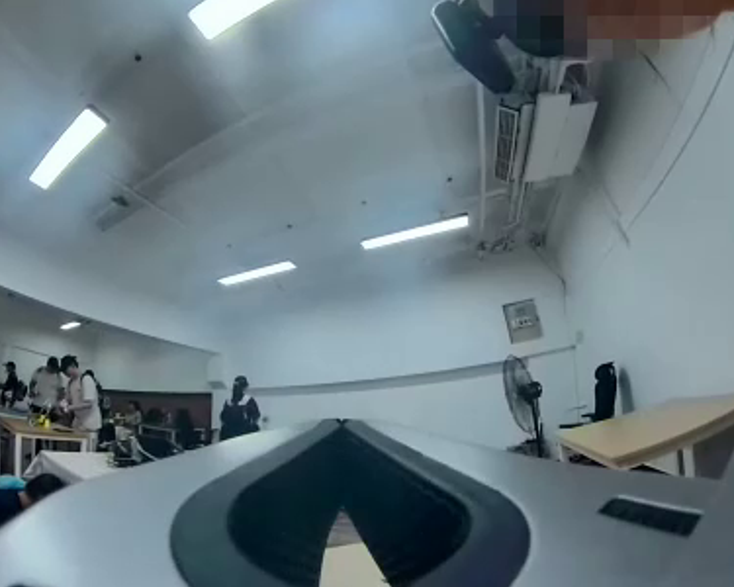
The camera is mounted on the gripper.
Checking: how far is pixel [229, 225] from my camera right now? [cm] 356.6
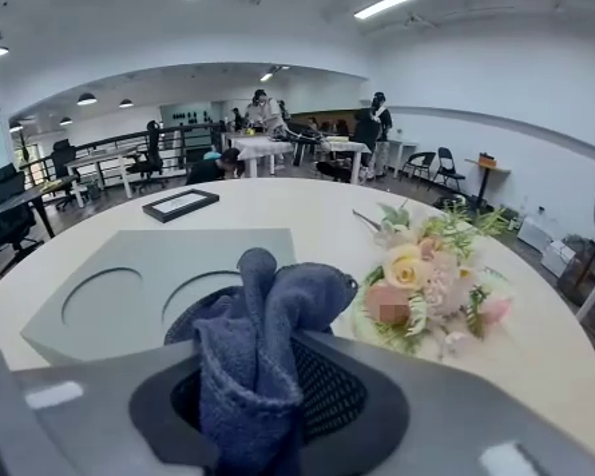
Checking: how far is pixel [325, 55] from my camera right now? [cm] 332.4
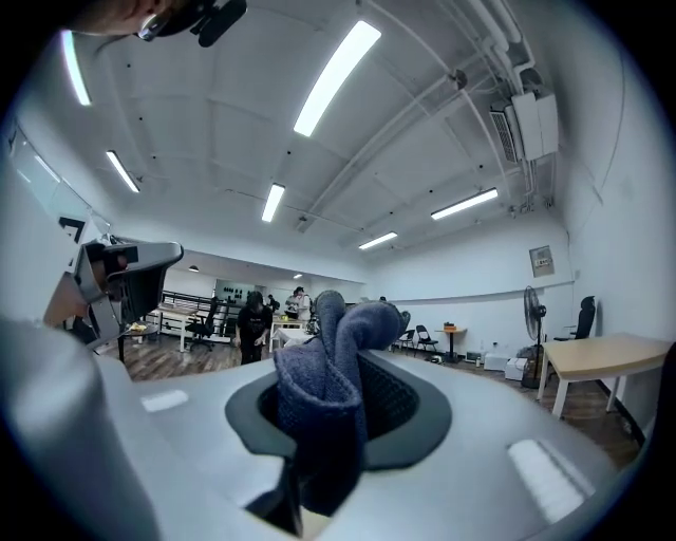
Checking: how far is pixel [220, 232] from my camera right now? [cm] 343.0
